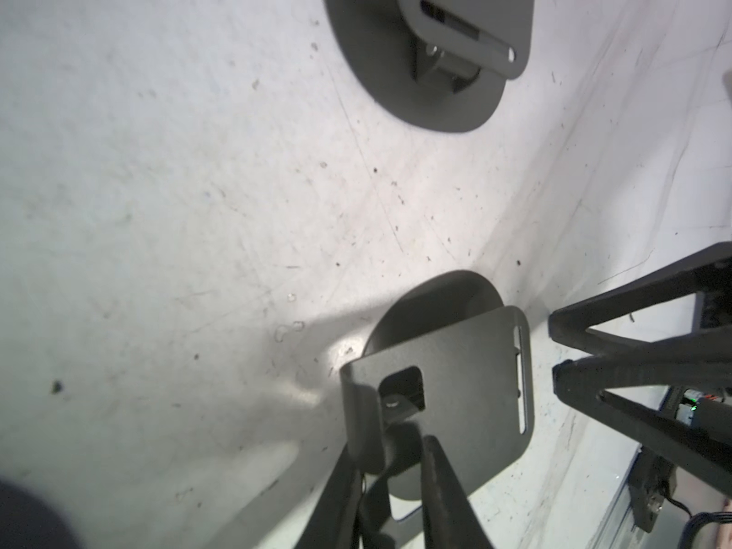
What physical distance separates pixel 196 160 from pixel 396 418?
0.079 m

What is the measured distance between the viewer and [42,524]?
0.063m

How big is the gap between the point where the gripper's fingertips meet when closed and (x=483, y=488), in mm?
79

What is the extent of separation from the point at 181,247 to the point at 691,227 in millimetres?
406

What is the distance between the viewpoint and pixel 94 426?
66mm

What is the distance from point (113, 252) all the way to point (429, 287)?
87 millimetres

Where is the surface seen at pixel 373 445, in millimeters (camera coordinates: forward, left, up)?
(78, -2, -41)

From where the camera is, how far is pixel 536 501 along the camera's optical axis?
16.7cm

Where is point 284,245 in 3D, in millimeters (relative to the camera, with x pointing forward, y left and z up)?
(82, 21, 7)

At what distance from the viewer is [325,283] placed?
0.089 meters

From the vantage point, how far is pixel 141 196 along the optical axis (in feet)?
0.216

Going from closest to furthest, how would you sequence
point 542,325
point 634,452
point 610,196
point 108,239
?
point 108,239
point 542,325
point 610,196
point 634,452

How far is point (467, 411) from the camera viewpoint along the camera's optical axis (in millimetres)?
99

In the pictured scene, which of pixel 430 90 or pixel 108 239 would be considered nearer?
pixel 108 239

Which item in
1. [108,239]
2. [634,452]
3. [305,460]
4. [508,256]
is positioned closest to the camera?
[108,239]

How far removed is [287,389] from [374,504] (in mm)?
36

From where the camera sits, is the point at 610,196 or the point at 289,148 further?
the point at 610,196

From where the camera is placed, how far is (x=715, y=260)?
123 millimetres

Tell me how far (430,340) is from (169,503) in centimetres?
7.4

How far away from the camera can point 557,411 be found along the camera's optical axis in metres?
0.170

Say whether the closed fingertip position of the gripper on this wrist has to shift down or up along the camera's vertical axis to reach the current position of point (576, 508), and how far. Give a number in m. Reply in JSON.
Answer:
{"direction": "down", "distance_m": 0.093}

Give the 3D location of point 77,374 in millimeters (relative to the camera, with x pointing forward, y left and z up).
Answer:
(64, 57, -18)

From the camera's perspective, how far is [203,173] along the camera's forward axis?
0.071 metres

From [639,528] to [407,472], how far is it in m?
0.340

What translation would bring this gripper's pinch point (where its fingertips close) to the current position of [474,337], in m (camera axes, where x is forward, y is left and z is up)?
(0.004, -0.031, 0.032)

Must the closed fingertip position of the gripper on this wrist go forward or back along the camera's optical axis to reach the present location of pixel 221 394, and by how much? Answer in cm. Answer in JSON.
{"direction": "back", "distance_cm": 1.7}

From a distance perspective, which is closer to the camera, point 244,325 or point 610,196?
point 244,325
